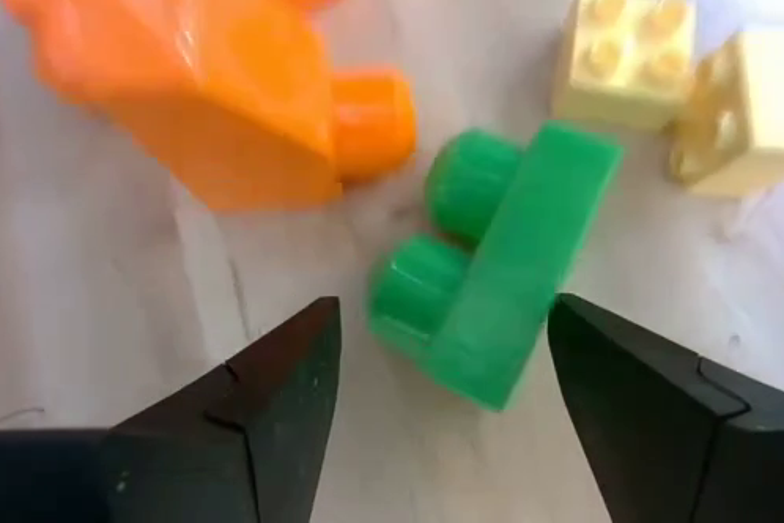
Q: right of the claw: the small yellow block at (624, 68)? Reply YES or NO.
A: YES
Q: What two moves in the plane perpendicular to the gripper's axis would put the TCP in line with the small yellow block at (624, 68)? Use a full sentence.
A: The gripper should go 4.6 cm to the right and 5.0 cm up.
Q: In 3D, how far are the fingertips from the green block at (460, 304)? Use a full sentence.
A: From the fingertips, the distance to the green block at (460, 304) comes to 0.5 cm.
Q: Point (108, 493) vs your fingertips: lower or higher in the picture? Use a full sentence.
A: Point (108, 493) is lower in the picture.
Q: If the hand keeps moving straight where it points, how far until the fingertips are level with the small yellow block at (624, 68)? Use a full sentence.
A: Ignoring sideways offset, the small yellow block at (624, 68) is ahead of the fingertips along the gripper's axis by 4.4 cm.
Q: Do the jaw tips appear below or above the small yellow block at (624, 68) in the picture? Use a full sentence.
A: The jaw tips appear below the small yellow block at (624, 68) in the picture.
